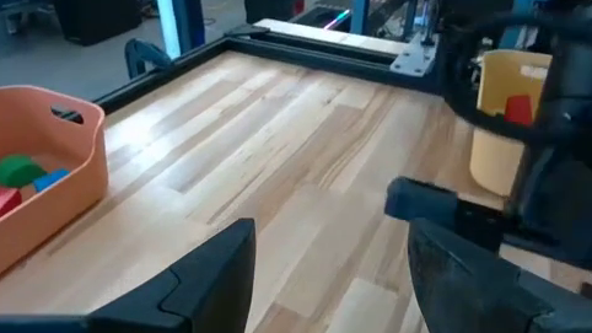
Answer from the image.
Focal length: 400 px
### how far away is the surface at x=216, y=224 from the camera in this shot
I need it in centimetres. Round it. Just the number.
35

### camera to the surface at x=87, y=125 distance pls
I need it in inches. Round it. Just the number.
14

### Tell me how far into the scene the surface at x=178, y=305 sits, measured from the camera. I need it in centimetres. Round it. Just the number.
6

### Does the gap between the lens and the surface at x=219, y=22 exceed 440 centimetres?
no

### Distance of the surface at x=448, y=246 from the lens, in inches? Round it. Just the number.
3

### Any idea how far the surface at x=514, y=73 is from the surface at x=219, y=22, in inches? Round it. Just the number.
127

